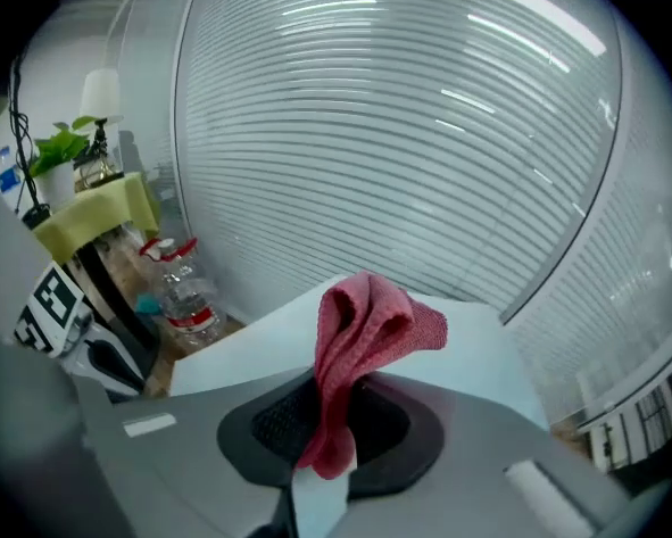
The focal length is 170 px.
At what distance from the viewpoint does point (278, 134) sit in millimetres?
310

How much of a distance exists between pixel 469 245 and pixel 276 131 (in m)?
0.46

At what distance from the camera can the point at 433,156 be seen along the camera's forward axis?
0.24m

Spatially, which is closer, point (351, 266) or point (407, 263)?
point (407, 263)

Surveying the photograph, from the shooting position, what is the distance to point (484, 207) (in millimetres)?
242

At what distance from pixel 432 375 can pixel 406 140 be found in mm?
350

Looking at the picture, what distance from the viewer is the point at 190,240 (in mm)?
481

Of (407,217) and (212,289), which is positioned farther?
(212,289)

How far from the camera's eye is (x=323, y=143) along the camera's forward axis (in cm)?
29.5

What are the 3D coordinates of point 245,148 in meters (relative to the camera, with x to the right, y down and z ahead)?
(-0.224, -0.301, 0.349)

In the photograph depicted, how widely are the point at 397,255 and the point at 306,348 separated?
0.27 metres

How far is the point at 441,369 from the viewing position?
168mm

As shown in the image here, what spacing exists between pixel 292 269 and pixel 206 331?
479 mm

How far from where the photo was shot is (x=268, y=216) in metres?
0.44

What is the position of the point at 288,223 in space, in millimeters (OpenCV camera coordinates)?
(-124, -119, 431)

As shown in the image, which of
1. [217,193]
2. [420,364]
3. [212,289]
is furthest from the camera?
[212,289]

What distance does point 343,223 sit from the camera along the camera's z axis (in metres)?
0.38

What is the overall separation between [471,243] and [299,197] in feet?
1.24

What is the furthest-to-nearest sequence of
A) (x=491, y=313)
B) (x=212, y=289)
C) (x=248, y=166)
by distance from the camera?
(x=212, y=289) → (x=248, y=166) → (x=491, y=313)

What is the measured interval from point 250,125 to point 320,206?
261 mm

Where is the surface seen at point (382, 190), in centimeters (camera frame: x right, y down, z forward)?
(8.8, -15.0, 30.6)

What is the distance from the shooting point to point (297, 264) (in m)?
0.50

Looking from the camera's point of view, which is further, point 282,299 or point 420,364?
point 282,299
